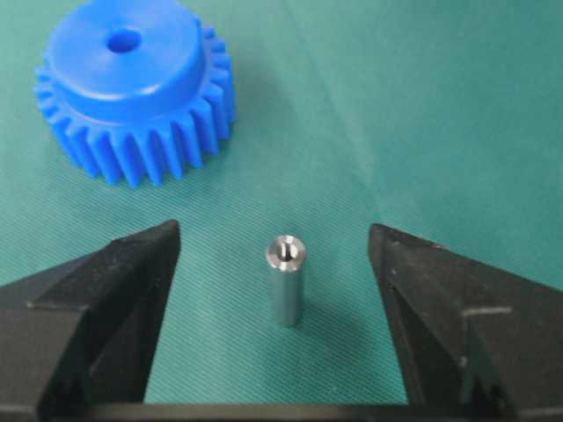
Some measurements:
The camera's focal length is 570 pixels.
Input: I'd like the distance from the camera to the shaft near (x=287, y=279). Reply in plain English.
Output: The distance from the camera to the shaft near (x=287, y=279) is 170 mm.
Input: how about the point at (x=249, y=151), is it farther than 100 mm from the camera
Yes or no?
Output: Yes.
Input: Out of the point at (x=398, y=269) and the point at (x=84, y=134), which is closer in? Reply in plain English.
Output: The point at (x=398, y=269) and the point at (x=84, y=134) differ in depth, and the closer of them is the point at (x=398, y=269).
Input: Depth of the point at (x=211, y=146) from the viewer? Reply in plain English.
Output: The distance from the camera to the point at (x=211, y=146) comes out to 237 mm.
